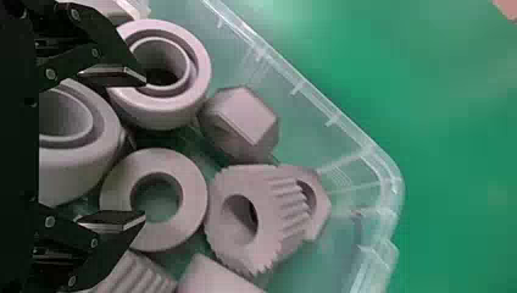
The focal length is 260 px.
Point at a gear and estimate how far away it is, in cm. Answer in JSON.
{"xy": [261, 192], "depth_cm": 24.4}
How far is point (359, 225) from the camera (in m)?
0.268
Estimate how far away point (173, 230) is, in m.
0.254
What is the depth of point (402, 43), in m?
0.572
